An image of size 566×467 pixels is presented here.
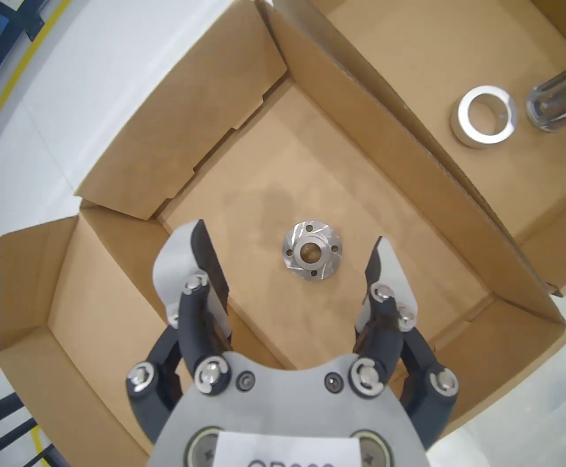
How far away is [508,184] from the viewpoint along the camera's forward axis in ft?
0.57

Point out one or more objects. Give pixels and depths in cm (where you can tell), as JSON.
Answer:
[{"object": "metal ring", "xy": [482, 116]}, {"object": "flanged hub", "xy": [312, 255], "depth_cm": 19.9}]

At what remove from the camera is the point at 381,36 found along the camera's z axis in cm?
18.0

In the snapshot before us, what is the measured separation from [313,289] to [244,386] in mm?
149

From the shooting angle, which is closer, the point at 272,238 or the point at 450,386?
the point at 450,386

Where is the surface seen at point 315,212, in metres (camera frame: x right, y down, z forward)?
(0.033, -0.021, 0.196)

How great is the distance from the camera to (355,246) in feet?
0.64

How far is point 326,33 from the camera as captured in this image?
0.410 feet

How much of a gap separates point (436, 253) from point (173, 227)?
25.4 cm

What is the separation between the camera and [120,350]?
19.1 cm

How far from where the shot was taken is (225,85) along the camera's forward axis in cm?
16.1

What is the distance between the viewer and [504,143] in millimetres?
172

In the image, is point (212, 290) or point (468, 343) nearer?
point (212, 290)

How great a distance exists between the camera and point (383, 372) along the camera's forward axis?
61mm

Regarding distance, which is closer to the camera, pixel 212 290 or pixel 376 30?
pixel 212 290

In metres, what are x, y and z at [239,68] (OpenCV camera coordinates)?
(-0.031, -0.128, 0.158)

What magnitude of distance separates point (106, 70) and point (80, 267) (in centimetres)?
24.6

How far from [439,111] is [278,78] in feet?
0.48
